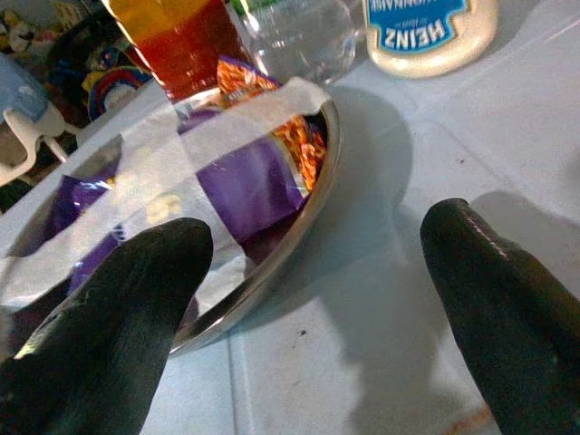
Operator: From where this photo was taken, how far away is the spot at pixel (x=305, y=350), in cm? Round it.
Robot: about 12 centimeters
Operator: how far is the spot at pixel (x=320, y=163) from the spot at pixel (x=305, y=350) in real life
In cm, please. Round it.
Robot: about 6 centimeters
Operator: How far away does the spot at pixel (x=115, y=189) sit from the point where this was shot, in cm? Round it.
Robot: about 16 centimeters
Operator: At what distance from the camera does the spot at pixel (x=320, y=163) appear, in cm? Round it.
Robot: about 13 centimeters
